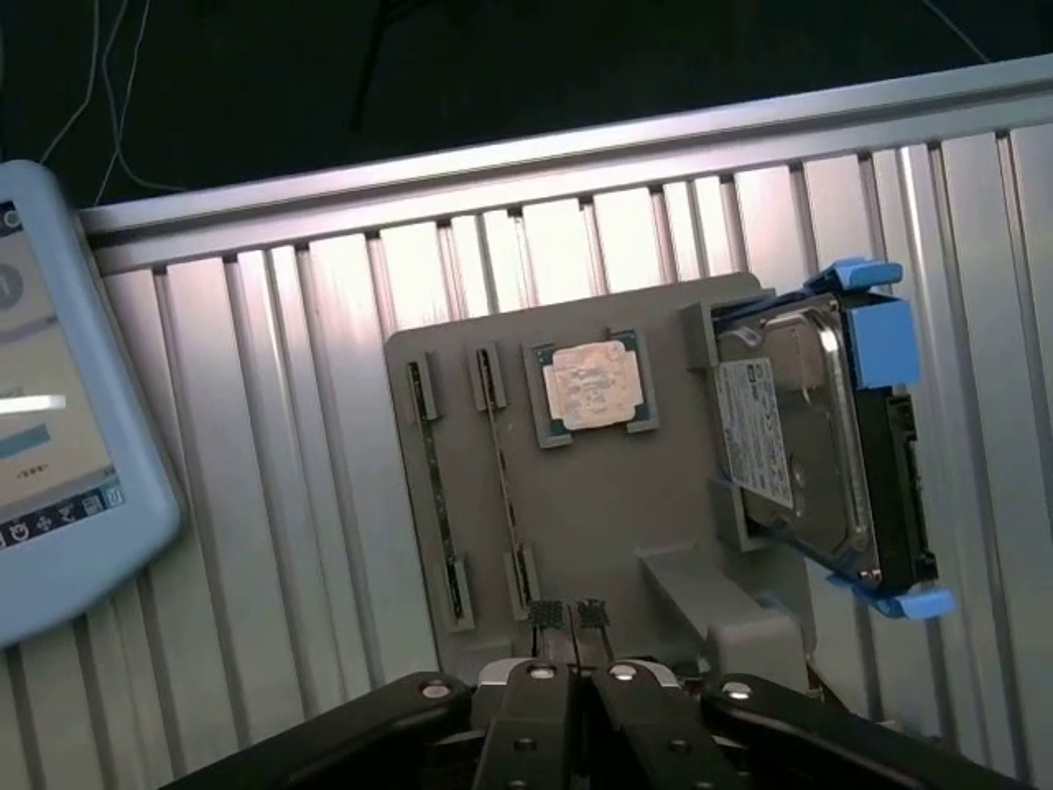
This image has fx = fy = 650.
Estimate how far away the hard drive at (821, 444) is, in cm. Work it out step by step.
True span: about 10.0 cm
Endpoints: (808, 294), (833, 570)
Span in the image = sqrt((833 - 808)^2 + (570 - 294)^2) = 277 px
Distance from the camera = focal length * true span / span in the image = 650 * 10.0 / 277 = 23.5 cm
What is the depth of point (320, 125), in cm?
115.5
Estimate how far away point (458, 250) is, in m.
0.359
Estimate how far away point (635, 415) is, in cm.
34.3
